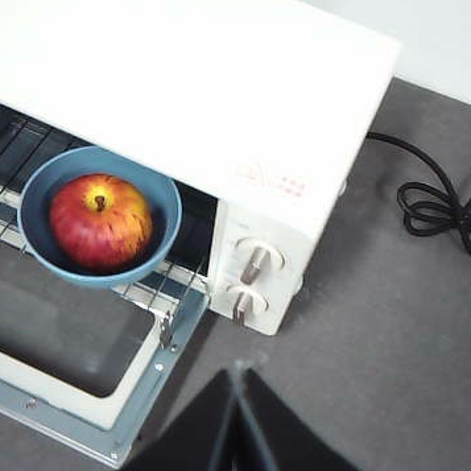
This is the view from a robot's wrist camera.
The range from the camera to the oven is 411 millimetres.
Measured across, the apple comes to 74 millimetres.
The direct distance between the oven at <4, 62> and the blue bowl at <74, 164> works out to 85 millimetres.
